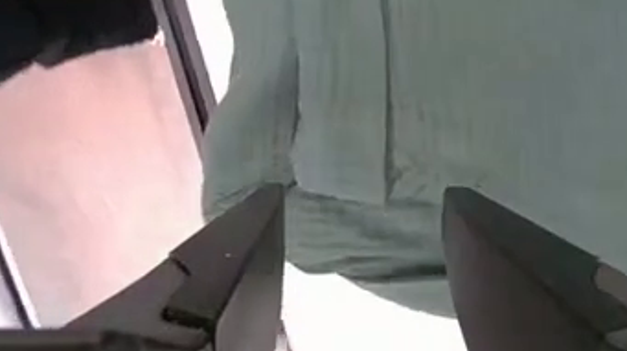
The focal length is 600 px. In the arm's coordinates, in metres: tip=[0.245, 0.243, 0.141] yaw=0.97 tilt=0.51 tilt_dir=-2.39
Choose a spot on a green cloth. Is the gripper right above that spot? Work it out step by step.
Green cloth: pixel (548, 59)
Where the gripper would land: (506, 78)
Gap right in the image ≈ 0.014 m
Gap up in the image ≈ 0.008 m
Image right, in the arm's axes = (cos(yaw), sin(yaw)) = (cos(0.97), sin(0.97)) = (0.565, 0.825)
Image up, in the arm's axes = (-sin(yaw), cos(yaw)) = (-0.825, 0.565)
Move = gap right × image right + gap up × image up = 0.014 × (0.565, 0.825) + 0.008 × (-0.825, 0.565) = (0.001, 0.016) m
New position = tip + move = (0.245, 0.243) + (0.001, 0.016) = (0.246, 0.259) m
Length of the move = √(0.001² + 0.016²) = 0.016 m
Lined up (within 0.02 m)? 0.016 < 0.02, so yes
